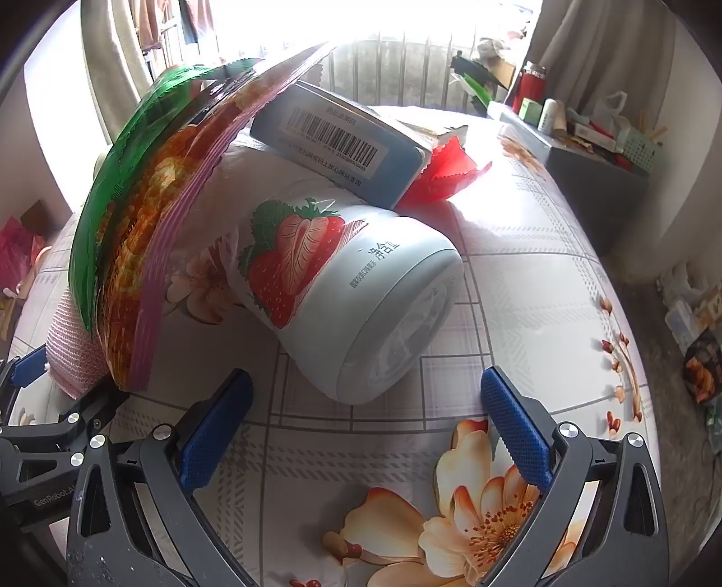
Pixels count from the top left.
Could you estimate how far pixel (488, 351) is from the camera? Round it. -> 0.11 m
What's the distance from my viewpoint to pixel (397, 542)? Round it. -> 0.07 m
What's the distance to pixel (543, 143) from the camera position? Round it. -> 0.52 m
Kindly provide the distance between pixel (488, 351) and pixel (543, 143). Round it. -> 0.71 m
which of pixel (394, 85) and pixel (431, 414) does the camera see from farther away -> pixel (394, 85)
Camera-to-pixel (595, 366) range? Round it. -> 0.10 m
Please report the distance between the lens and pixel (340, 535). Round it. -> 0.07 m
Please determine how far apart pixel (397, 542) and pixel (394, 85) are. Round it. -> 2.08 m
